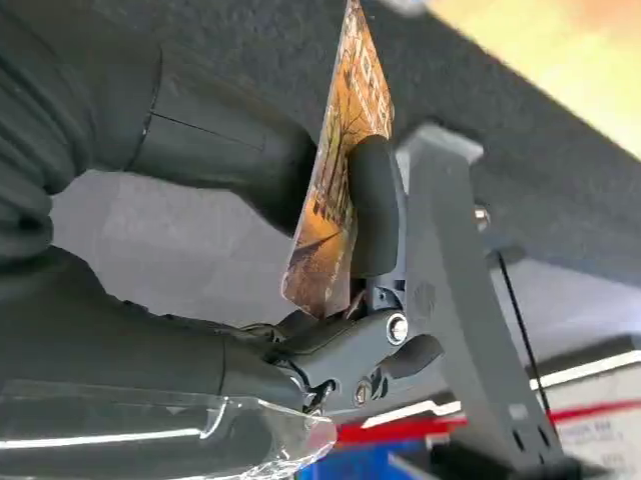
### Okay, pixel (565, 86) versus pixel (430, 313): which one's closer to the camera? Reply in plain English.
Pixel (565, 86), it seems.

### the depth at pixel (209, 277)? Reply in plain English.
Roughly 84.2 inches.

### Give the depth of pixel (179, 40) relative to the camera. Reply in plain English.
It's roughly 41.2 inches from the lens.

### Am I right that pixel (630, 461) is closer to the camera than pixel (286, 65), or not?
No.

### What's the camera's distance to pixel (539, 459)? Reply in plain English.
Approximately 37.1 inches.

